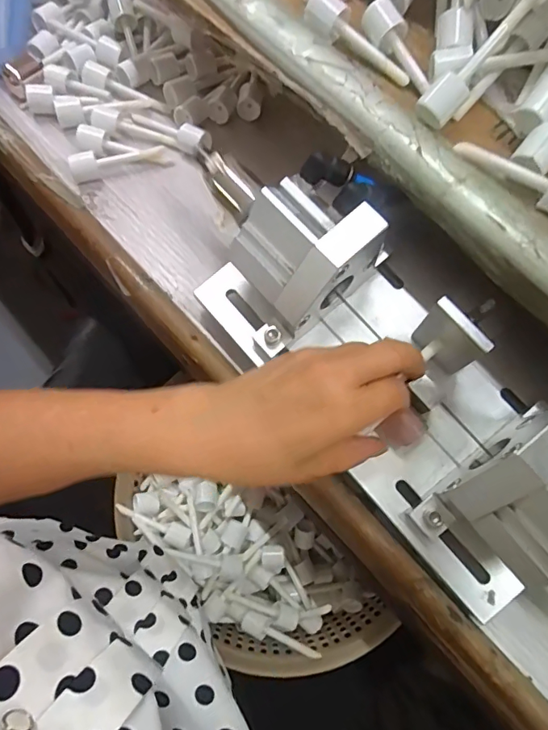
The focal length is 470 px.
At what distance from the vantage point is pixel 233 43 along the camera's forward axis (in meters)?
0.306

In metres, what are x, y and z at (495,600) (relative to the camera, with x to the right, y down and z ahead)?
(0.132, 0.140, 0.273)

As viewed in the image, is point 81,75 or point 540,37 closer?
point 540,37

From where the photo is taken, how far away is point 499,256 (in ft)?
0.832

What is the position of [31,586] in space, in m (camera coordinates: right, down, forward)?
(-0.109, 0.099, 0.204)

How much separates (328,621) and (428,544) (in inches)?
9.10

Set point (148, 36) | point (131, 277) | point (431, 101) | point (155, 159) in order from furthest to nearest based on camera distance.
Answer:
point (148, 36) → point (155, 159) → point (131, 277) → point (431, 101)

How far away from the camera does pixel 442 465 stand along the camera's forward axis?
29.2 centimetres

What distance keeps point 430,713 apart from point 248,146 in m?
0.959

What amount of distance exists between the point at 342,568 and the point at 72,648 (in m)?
0.346

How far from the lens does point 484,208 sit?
25.0 cm

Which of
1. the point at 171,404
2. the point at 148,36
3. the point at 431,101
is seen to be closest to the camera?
the point at 171,404

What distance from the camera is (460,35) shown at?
11.08 inches

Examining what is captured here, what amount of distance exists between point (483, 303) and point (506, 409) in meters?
0.071

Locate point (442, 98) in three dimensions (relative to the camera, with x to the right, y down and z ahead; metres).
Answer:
(0.093, -0.148, 0.269)

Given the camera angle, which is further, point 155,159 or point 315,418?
point 155,159

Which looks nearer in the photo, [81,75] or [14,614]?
[14,614]

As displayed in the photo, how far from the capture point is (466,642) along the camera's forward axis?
0.274 meters

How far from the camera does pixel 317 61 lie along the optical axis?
0.284 m

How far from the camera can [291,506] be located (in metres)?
0.470

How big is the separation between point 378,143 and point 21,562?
0.282 metres

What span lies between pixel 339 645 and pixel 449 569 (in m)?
0.197

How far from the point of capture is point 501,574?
27.7 centimetres
